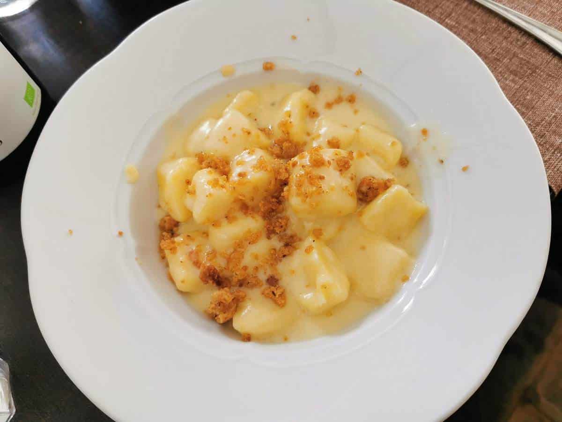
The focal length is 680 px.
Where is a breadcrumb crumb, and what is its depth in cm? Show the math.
Location: (225, 304)
Edges: (212, 317), (240, 290)
Size in the image = sqrt((240 - 212)^2 + (317 - 290)^2) = 39 px
Actual size ≈ 1.8 cm
Distance from the camera = focal length * actual size / size in the image = 680 * 1.8 / 39 = 31.4 cm
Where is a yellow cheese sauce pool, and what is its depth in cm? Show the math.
Location: (314, 261)
Edges: (172, 130), (399, 288)
Size in the image = sqrt((399 - 172)^2 + (288 - 130)^2) = 277 px
Actual size ≈ 13.3 cm
Distance from the camera = focal length * actual size / size in the image = 680 * 13.3 / 277 = 32.6 cm
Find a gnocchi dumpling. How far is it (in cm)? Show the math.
Location: (371, 262)
Edges: (341, 231), (397, 289)
Size in the image = sqrt((397 - 341)^2 + (289 - 231)^2) = 81 px
Actual size ≈ 3.8 cm
Distance from the camera = focal length * actual size / size in the image = 680 * 3.8 / 81 = 31.9 cm
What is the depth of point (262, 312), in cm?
31.9
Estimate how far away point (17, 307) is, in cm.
33.7
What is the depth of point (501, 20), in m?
0.36
